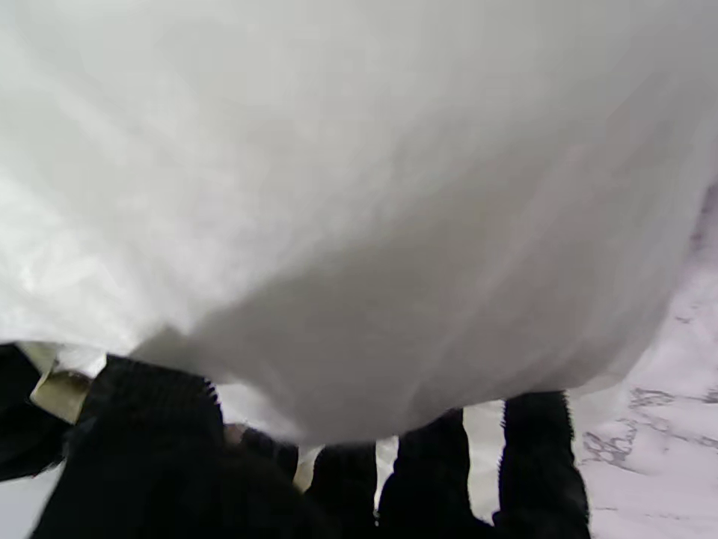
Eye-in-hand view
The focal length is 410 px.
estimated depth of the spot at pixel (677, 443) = 215 millimeters.
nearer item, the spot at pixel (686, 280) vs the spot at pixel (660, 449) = The spot at pixel (686, 280).
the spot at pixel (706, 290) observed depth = 149 millimeters.
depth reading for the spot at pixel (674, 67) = 84 millimeters.
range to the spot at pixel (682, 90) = 86 millimeters.
